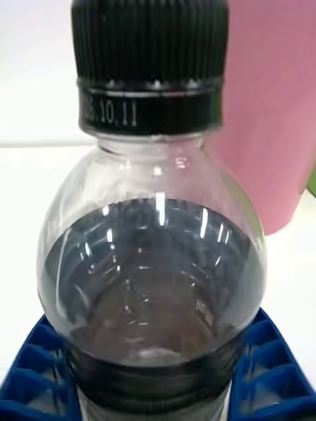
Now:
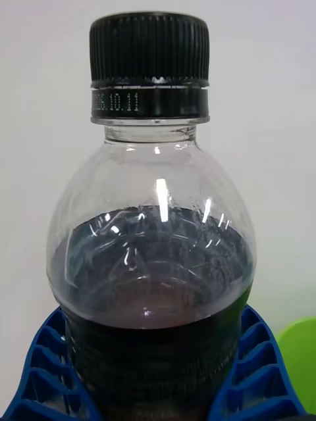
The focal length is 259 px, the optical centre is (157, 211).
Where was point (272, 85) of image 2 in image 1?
out of view
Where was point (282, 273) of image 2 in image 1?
out of view
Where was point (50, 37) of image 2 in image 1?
out of view
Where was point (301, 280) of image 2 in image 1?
out of view
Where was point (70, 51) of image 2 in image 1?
out of view
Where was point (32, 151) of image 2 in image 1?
out of view
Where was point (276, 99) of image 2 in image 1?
out of view
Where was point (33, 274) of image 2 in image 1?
out of view
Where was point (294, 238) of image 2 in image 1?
out of view
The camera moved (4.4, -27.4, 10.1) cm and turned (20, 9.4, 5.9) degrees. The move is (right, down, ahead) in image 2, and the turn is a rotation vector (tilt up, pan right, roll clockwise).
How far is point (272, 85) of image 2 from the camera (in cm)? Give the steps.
Match in image 1: out of view, so can't triangulate
Depth by eye ≈ 24.6 cm
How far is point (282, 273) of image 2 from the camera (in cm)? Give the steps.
Match in image 1: out of view, so can't triangulate
Depth by eye ≈ 31.0 cm
